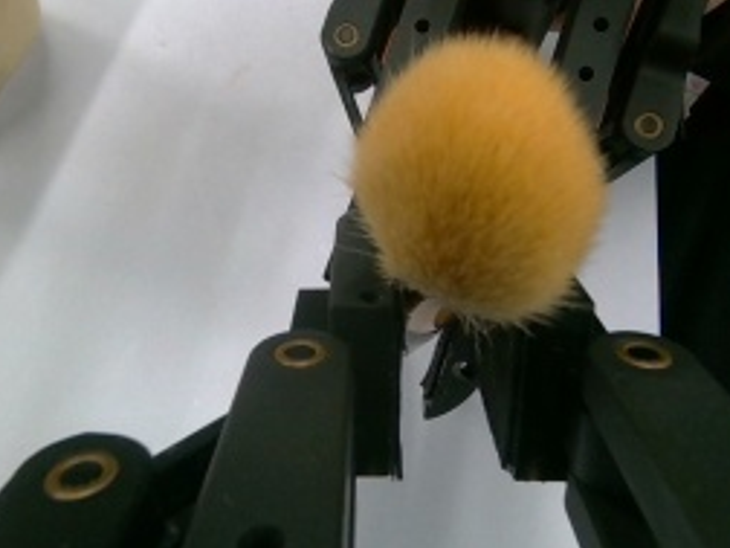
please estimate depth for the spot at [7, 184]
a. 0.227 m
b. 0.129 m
a.
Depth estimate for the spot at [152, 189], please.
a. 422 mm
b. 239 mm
b.
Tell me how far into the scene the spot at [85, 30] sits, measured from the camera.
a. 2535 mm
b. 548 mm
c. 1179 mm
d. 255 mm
d.
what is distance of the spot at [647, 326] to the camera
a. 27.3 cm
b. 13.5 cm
a.
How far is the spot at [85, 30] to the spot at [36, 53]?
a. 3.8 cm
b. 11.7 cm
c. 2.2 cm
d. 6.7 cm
c.
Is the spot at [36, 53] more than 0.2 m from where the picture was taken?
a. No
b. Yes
b.
